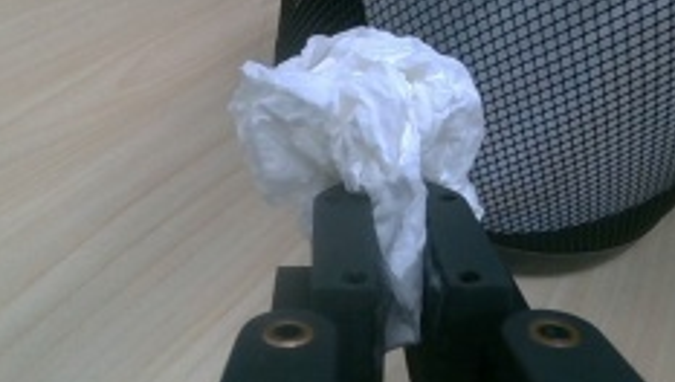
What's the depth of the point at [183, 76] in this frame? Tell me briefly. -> About 0.276 m.
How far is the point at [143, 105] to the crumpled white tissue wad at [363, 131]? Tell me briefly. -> approx 0.179 m
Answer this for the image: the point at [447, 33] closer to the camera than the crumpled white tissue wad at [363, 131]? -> no
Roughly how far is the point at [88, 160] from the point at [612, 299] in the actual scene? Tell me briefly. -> Best guess: 0.209 m.
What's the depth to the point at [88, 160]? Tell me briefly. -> Looks like 0.231 m.
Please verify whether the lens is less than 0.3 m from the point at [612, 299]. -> yes
